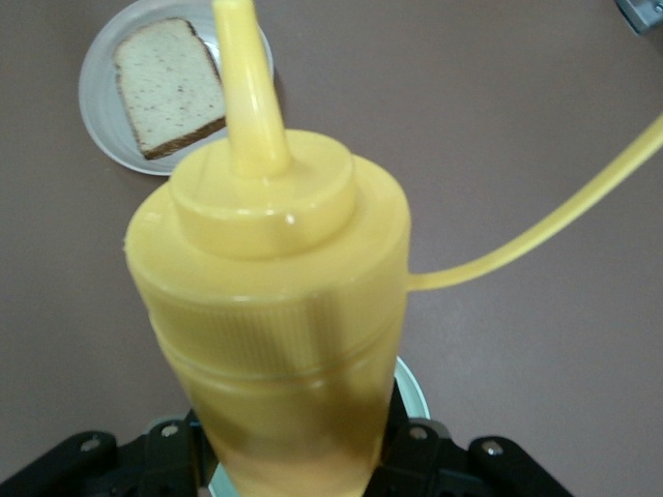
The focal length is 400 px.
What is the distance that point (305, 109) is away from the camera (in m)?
0.413

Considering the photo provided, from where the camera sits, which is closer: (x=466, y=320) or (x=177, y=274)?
(x=177, y=274)

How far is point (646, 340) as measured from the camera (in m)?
0.354

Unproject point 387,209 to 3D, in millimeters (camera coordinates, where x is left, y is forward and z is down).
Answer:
(-11, 79, -8)

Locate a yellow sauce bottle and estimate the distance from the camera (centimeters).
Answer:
(275, 310), 6.5 centimeters

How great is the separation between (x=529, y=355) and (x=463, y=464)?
11.50 inches

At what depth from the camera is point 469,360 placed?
36.3 centimetres

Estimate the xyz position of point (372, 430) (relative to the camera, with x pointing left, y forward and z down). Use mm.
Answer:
(-10, 105, 47)

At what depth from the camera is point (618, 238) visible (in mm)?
370

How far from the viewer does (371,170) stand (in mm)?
89

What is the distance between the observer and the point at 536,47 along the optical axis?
40.5 centimetres

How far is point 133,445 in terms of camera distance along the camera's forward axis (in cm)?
11.3

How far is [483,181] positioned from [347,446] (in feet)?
1.118

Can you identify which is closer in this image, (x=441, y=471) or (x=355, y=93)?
(x=441, y=471)

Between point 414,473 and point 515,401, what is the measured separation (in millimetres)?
310

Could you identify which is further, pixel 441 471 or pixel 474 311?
pixel 474 311

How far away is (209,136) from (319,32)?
0.162m

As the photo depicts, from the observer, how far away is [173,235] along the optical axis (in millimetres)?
74
